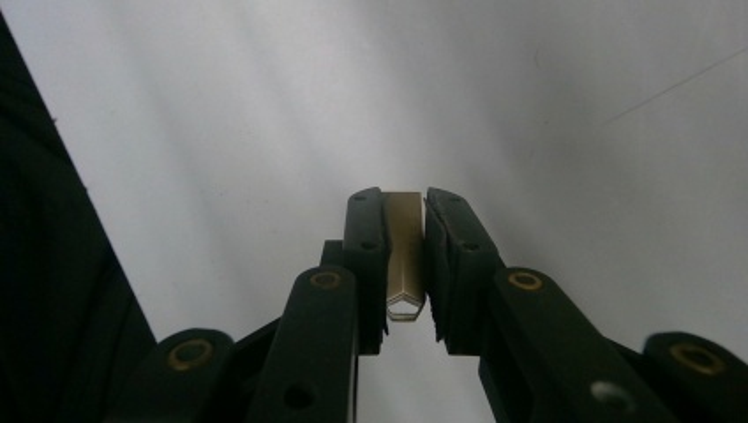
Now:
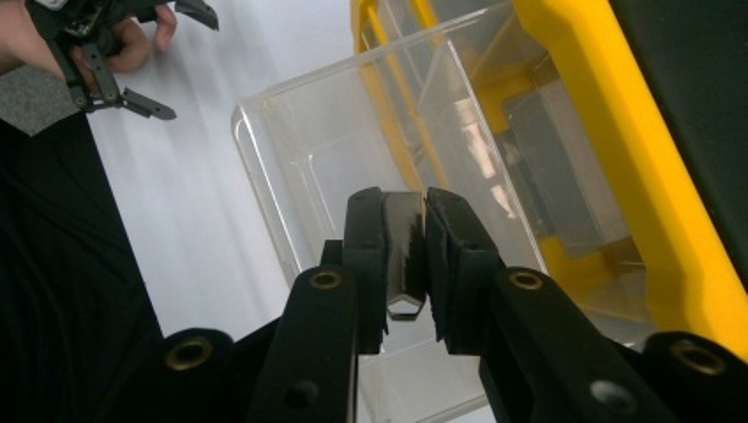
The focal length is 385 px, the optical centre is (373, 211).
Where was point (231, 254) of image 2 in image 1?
[225, 30]
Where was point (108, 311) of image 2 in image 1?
[57, 219]
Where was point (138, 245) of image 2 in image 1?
[32, 45]
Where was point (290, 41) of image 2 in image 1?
out of view
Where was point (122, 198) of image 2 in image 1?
out of view
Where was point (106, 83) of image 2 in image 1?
out of view
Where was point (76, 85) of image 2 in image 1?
out of view
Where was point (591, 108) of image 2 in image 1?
out of view
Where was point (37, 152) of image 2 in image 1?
out of view
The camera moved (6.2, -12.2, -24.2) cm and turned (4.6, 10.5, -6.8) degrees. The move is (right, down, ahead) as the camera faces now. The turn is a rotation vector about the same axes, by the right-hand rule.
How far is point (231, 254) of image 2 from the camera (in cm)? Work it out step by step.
Match in image 1: (225, 30)
Lens distortion: small
With the camera's turn undone = (225, 30) rotated by (-4.6, -10.5, 6.8) degrees = (167, 32)
Parallax in y = 32 - 254 = -222 px
Pixels from centre = 32 - 211 = -179 px
Depth = (focal length * move down - pixels from centre * move ahead) / parallax = (385 * (-12.2) - (-179) * (-24.2)) / (-222) = (-4697 - 4331.8) / (-222) = -9028.8 / (-222) = 40.7 cm
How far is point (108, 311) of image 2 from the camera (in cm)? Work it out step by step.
Match in image 1: (57, 219)
Lens distortion: small
With the camera's turn undone = (57, 219) rotated by (-4.6, -10.5, 6.8) degrees = (-85, 205)
Parallax in x = -85 - 108 = -193 px
Pixels from centre = -85 - 373 = -458 px
Depth = (focal length * move right - pixels from centre * move ahead) / parallax = (385 * 6.2 - (-458) * (-24.2)) / (-193) = (2387 - 11083.6) / (-193) = -8696.6 / (-193) = 45.1 cm
